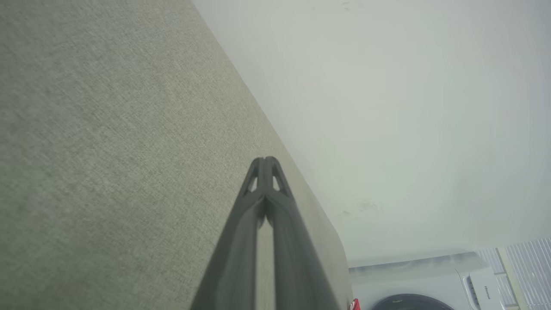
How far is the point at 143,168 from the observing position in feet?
0.56

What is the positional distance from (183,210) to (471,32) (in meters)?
0.75

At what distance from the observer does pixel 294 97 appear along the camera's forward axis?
646 mm

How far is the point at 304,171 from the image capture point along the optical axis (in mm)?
813

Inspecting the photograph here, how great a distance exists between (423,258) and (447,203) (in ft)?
1.45

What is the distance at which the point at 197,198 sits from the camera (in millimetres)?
207

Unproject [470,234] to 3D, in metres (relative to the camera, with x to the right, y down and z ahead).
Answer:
(0.928, 0.413, 0.960)

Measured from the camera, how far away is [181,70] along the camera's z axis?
0.832 feet

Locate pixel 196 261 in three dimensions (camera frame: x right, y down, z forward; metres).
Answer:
(-0.069, 0.100, 0.184)

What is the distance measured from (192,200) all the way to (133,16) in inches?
7.97

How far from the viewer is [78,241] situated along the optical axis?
0.397 feet

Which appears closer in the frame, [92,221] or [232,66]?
[92,221]

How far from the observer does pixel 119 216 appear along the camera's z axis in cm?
14.5

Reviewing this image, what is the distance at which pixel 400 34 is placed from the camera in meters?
0.52

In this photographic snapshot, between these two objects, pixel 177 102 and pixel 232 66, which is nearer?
pixel 177 102

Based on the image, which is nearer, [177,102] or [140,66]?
[140,66]

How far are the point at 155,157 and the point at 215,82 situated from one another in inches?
6.52

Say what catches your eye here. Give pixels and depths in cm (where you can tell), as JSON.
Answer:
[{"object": "garment", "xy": [354, 305]}, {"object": "white washing machine", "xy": [430, 283], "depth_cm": 100.8}]
